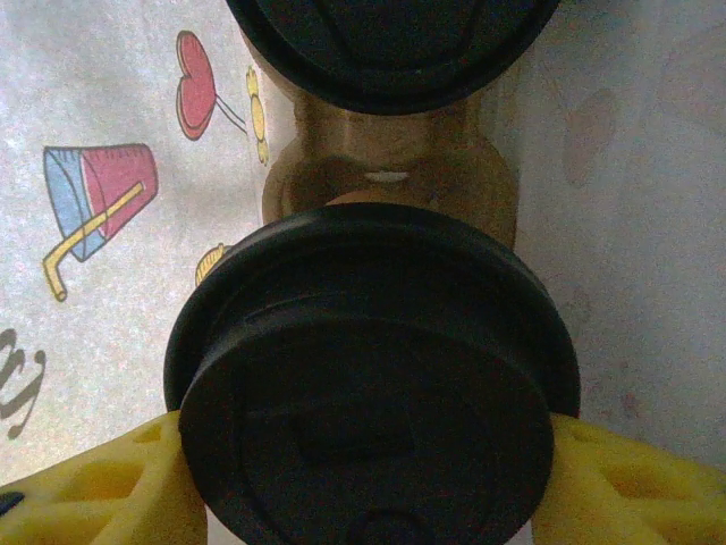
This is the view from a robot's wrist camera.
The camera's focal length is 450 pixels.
In this image, which is closer: pixel (x=357, y=227) or pixel (x=364, y=50)?
Answer:
Pixel (x=357, y=227), it seems.
Pixel (x=555, y=474) — depth (centimeters)? Round it.
Answer:
Depth: 7 cm.
distance pixel (x=555, y=474) and pixel (x=357, y=227)
Give it in centimeters. Round it.
Answer:
Roughly 5 cm.
What depth would a depth sensor at the camera report for pixel (x=387, y=462) (centimeters)? Round it.
Answer:
Somewhere near 8 cm.
Is the camera closer to pixel (x=321, y=69) than to pixel (x=496, y=509)? Reply YES or NO.
Answer:
NO.
